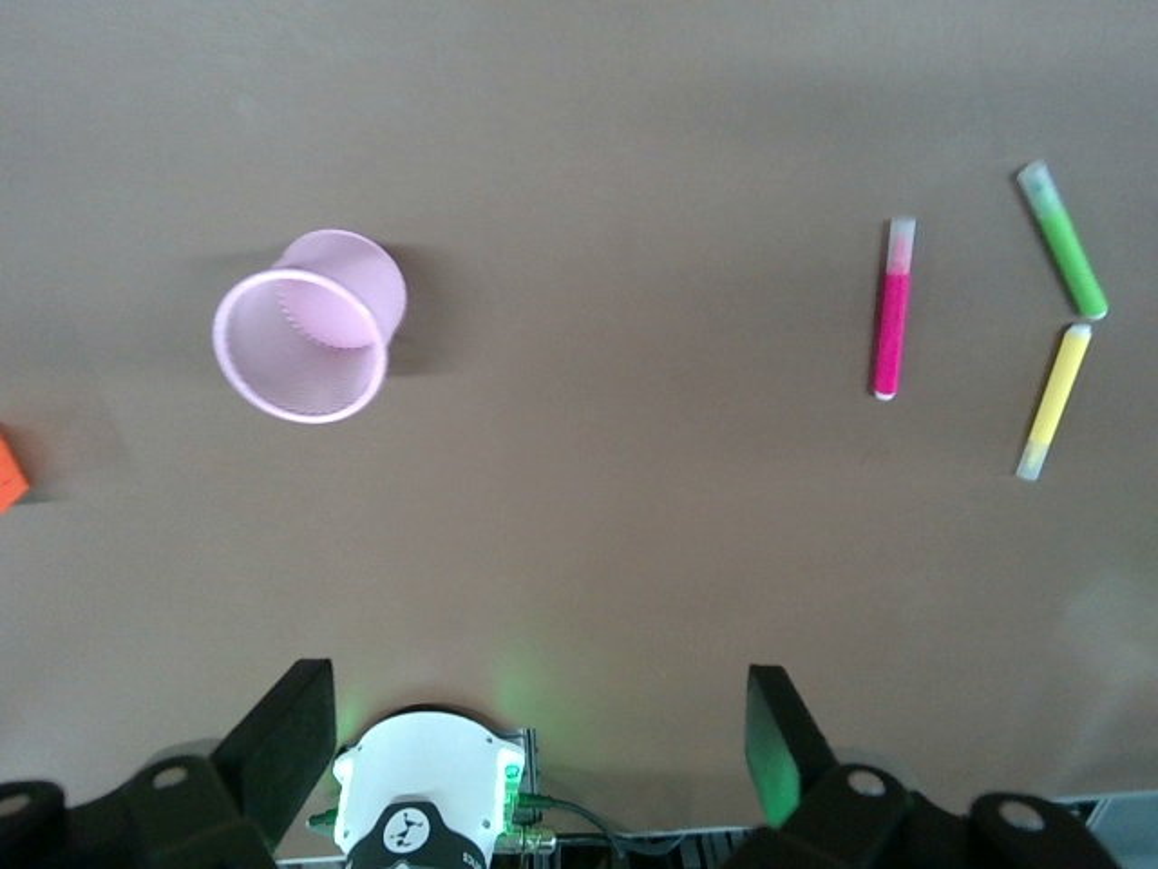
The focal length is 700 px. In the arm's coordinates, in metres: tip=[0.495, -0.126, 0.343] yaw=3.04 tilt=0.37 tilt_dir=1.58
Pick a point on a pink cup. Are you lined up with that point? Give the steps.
Pink cup: at (303, 330)
Going straight down, the gripper lands at: (544, 307)
Gap right in the picture ~ -0.160 m
Gap up in the picture ~ -0.006 m
Picture right, in the arm's axes = (cos(yaw), sin(yaw)) = (cos(3.04), sin(3.04)) = (-0.995, 0.101)
Picture up, in the arm's axes = (-sin(yaw), cos(yaw)) = (-0.101, -0.995)
Move = gap right * picture right + gap up * picture up = -0.160 * (-0.995, 0.101) + (-0.006) * (-0.101, -0.995) = (0.160, -0.010) m
Target = tip + move = (0.495, -0.126) + (0.160, -0.010) = (0.655, -0.136) m
Length of the move = sqrt(0.160**2 + (-0.010)**2) = 0.160 m
Lined up (within 0.02 m)? 0.160 >= 0.02, so no
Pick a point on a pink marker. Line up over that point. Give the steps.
Pink marker: at (894, 303)
Going straight down, the gripper lands at: (544, 307)
Gap right in the picture ~ 0.243 m
Gap up in the picture ~ -0.003 m
Picture right, in the arm's axes = (cos(yaw), sin(yaw)) = (cos(3.04), sin(3.04)) = (-0.995, 0.101)
Picture up, in the arm's axes = (-sin(yaw), cos(yaw)) = (-0.101, -0.995)
Move = gap right * picture right + gap up * picture up = 0.243 * (-0.995, 0.101) + (-0.003) * (-0.101, -0.995) = (-0.241, 0.028) m
Target = tip + move = (0.495, -0.126) + (-0.241, 0.028) = (0.254, -0.098) m
Length of the move = sqrt((-0.241)**2 + 0.028**2) = 0.243 m
Lined up before moving (within 0.02 m)? 0.243 >= 0.02, so no
